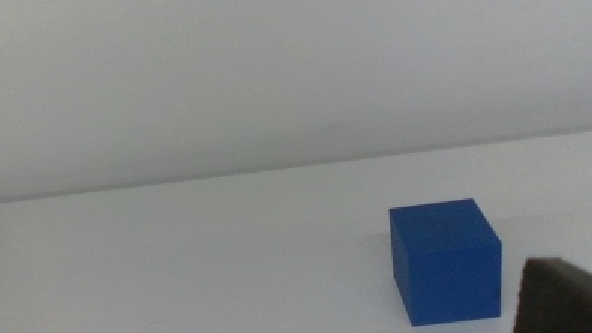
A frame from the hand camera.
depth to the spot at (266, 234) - 503 mm
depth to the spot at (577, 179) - 531 mm
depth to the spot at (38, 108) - 603 mm
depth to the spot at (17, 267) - 494 mm
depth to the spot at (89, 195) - 588 mm
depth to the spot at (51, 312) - 441 mm
